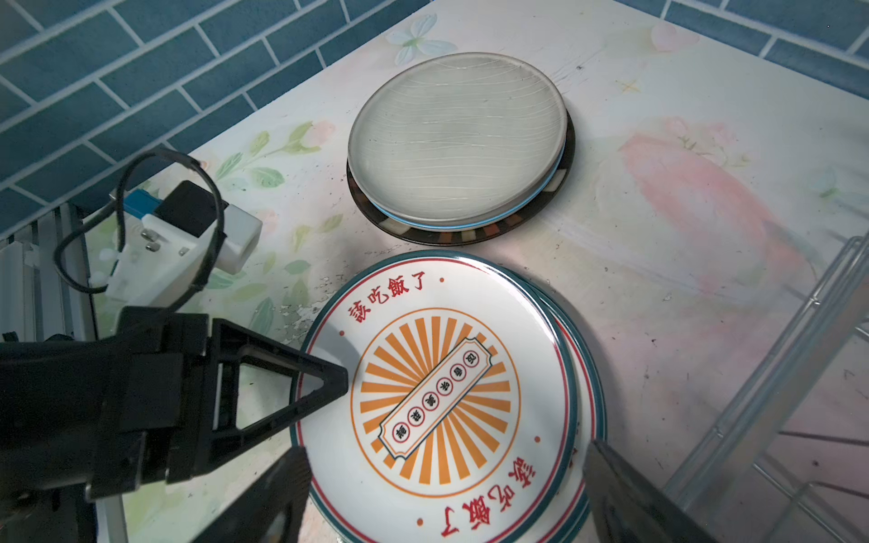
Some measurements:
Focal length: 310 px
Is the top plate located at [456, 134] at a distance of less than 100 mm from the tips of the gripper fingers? Nope.
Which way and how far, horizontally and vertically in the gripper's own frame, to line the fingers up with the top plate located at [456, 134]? 19 mm right / 76 mm up.
